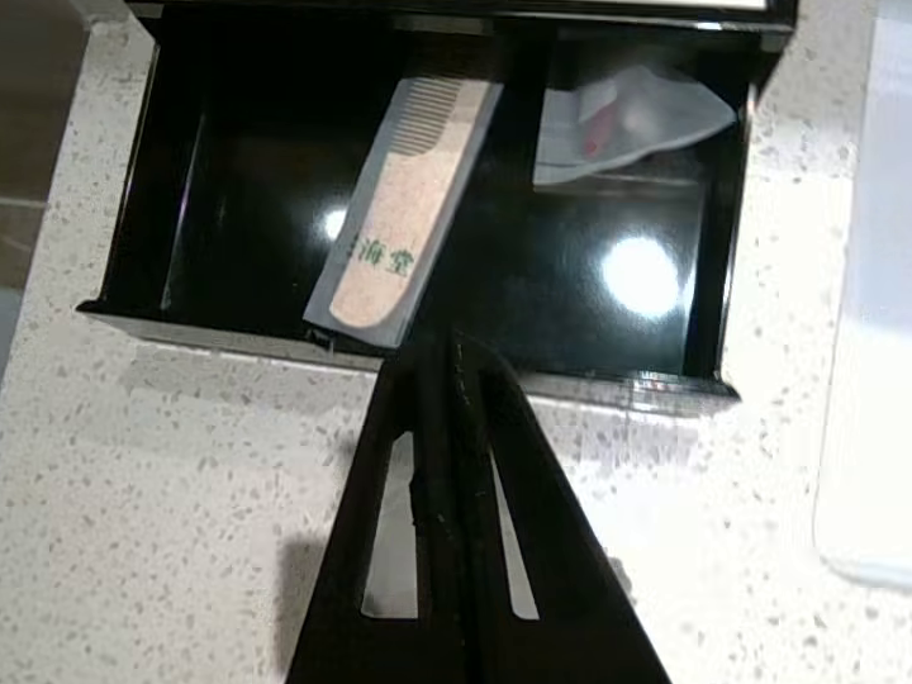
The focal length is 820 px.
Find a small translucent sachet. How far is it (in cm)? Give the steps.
Position in the image: (623, 117)
Opposite edges: (539, 141), (707, 88)
Apparent span = sqrt((707 - 539)^2 + (141 - 88)^2) = 176 px
True span ≈ 5.8 cm
Depth = focal length * true span / apparent span = 820 * 5.8 / 176 = 27.0 cm
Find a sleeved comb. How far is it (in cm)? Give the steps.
Position in the image: (404, 212)
Opposite edges: (362, 166), (459, 205)
Apparent span = sqrt((459 - 362)^2 + (205 - 166)^2) = 105 px
True span ≈ 4.0 cm
Depth = focal length * true span / apparent span = 820 * 4.0 / 105 = 31.2 cm
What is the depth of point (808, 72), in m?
0.303
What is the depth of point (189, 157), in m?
0.325
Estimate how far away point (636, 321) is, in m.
0.295
